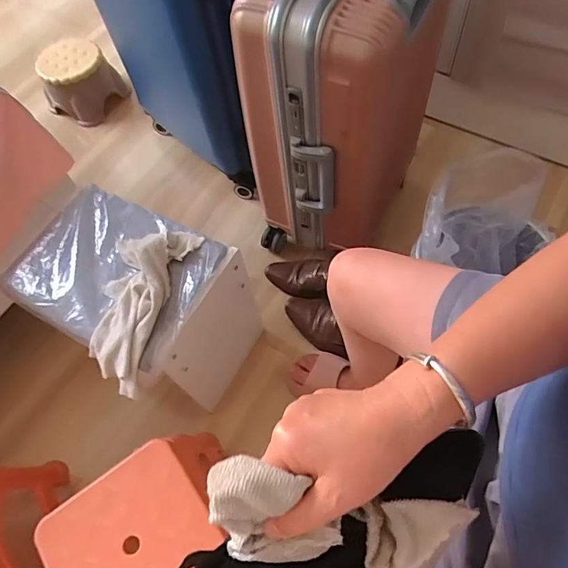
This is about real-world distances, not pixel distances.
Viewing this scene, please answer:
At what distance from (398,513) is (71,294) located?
2.026 feet

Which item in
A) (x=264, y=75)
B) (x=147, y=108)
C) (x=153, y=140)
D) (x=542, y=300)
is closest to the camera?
(x=542, y=300)

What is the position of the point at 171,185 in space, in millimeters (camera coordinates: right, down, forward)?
(-391, -341, 1602)

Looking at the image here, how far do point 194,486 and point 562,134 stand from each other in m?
1.222

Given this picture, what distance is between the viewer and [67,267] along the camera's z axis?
2.455ft

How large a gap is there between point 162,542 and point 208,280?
15.08 inches

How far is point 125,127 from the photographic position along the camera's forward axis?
151.0 cm

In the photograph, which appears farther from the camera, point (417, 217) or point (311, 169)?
point (417, 217)

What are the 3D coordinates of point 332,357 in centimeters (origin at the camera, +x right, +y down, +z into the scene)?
(10.4, 15.8, 96.4)

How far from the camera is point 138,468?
26.72 inches

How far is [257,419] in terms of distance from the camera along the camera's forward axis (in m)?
0.989

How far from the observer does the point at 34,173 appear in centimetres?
93.8

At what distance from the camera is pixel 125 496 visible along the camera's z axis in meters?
0.664

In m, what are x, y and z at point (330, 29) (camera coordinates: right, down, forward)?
(0.063, -0.340, 0.613)

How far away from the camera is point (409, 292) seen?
20.56 inches

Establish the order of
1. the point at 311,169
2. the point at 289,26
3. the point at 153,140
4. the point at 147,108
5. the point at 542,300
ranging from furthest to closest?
the point at 153,140, the point at 147,108, the point at 311,169, the point at 289,26, the point at 542,300

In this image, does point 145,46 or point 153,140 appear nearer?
point 145,46

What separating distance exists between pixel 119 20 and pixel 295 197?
599 mm

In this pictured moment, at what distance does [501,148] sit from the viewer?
1.314 meters

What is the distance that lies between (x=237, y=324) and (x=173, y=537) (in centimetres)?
45.6

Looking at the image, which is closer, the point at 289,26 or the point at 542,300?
the point at 542,300

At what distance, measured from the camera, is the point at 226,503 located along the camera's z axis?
0.772ft

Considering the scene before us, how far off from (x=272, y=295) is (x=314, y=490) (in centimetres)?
88.4
